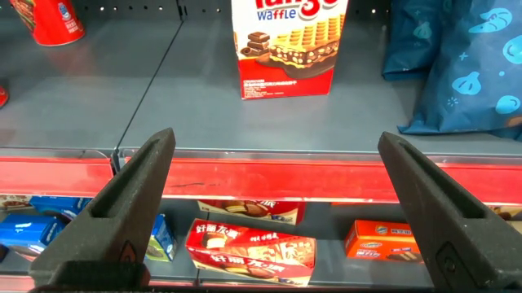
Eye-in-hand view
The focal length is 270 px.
[INFO] the red snack box @ (x=267, y=255) span: 24.3 centimetres.
[INFO] farther from camera (the crinkly blue plastic bag @ (x=471, y=94) vs the red snack box @ (x=267, y=255)): The red snack box.
[INFO] line length the crinkly blue plastic bag @ (x=471, y=94) to the wafer box @ (x=287, y=29): 16.3 centimetres.
